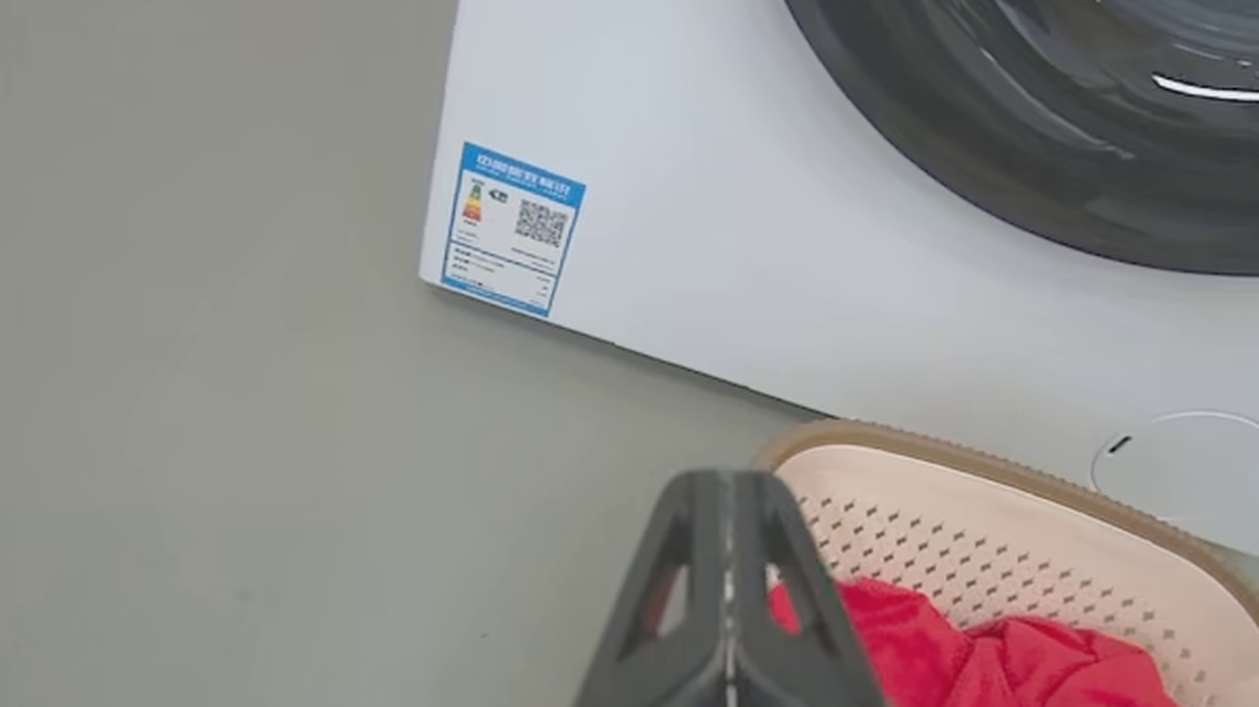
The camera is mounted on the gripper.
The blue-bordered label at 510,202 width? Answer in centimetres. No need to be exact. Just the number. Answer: 8
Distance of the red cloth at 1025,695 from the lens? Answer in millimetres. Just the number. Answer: 560
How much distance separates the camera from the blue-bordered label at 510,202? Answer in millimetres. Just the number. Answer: 666
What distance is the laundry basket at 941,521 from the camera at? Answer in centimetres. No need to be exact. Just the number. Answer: 58
